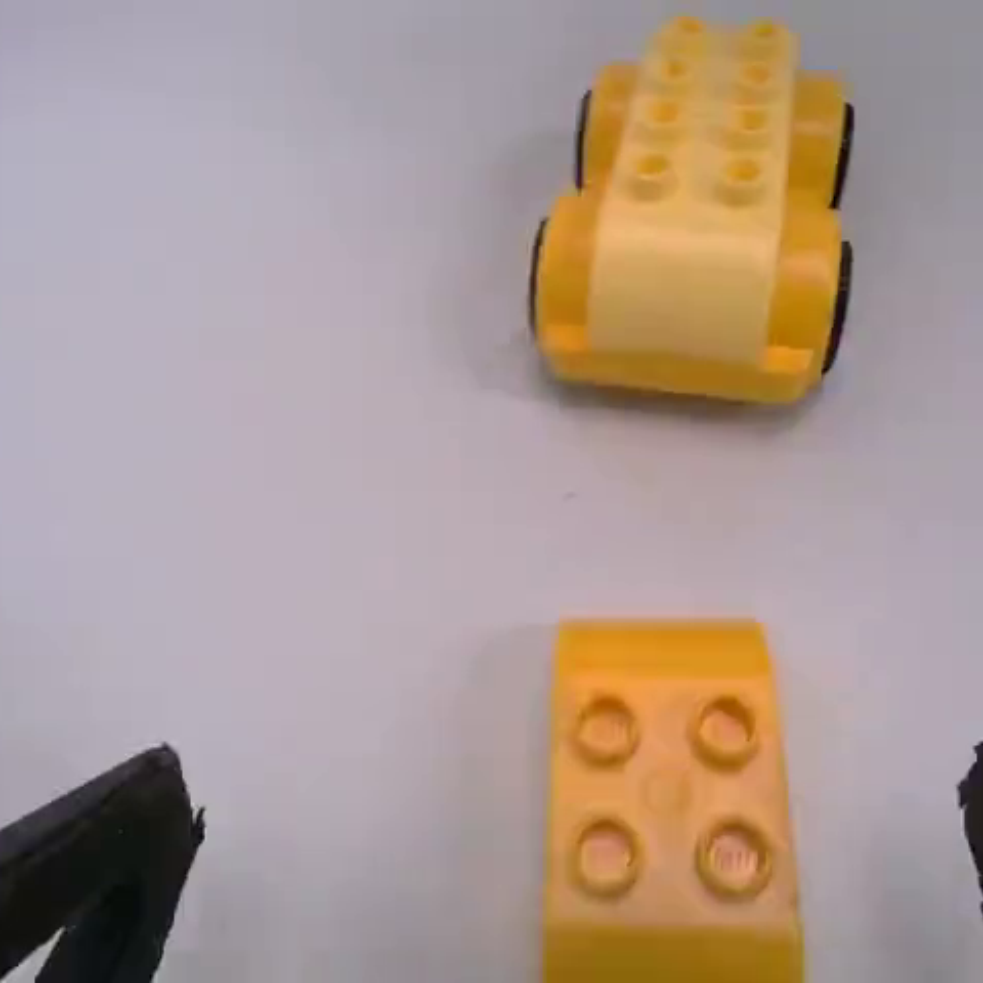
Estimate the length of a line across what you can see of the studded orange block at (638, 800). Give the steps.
Real size ≈ 3.0 cm
Opposite edges: (547, 800), (789, 800)
Apparent size = 789 - 547 = 242 px
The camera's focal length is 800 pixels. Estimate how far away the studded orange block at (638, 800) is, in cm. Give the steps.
Depth = focal length · real size / apparent size = 800 · 3.0 / 242 = 9.9 cm
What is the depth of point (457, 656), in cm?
14.0
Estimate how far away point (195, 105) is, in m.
0.242
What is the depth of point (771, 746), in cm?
10.3
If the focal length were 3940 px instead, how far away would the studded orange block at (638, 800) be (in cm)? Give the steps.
Depth = focal length · real size / apparent size = 3940 · 3.0 / 242 = 48.8 cm
